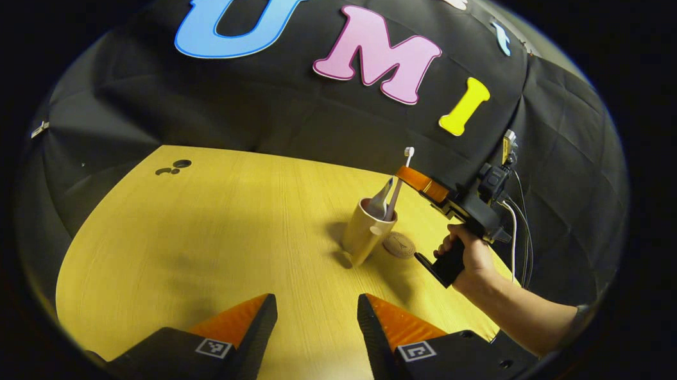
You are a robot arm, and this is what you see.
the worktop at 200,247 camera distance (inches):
10.3
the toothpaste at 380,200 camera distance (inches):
13.6
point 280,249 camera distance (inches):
12.6
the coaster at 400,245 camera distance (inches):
17.3
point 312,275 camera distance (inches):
11.6
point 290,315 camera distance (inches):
8.7
